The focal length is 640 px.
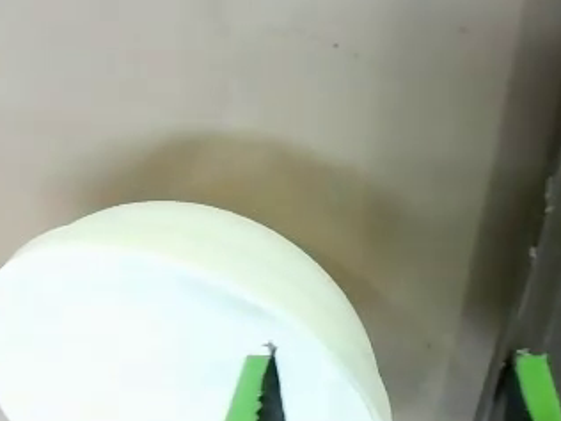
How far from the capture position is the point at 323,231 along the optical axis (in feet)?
0.57

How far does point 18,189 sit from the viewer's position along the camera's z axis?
7.62 inches

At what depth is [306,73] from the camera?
0.488 feet

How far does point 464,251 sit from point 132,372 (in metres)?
0.09

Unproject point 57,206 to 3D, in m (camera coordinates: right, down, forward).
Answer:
(-0.069, -0.001, 0.193)

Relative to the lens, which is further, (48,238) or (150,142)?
(150,142)

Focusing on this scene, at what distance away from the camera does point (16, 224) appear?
0.20 m

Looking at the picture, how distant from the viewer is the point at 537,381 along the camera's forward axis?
12.1 centimetres

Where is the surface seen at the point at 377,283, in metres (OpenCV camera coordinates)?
(0.027, 0.020, 0.177)

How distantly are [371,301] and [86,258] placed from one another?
8.5 cm

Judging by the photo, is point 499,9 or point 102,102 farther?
point 102,102

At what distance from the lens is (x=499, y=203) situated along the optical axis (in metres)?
0.15

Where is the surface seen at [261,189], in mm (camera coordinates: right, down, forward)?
(-5, -6, 170)

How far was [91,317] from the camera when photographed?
142 millimetres

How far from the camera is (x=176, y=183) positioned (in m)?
0.18

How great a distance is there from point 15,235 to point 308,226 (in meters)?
0.10

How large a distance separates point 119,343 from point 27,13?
0.09m

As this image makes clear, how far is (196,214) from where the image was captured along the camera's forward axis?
0.15 metres

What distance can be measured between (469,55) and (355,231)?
2.23 inches

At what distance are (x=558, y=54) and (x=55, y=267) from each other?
0.12 m
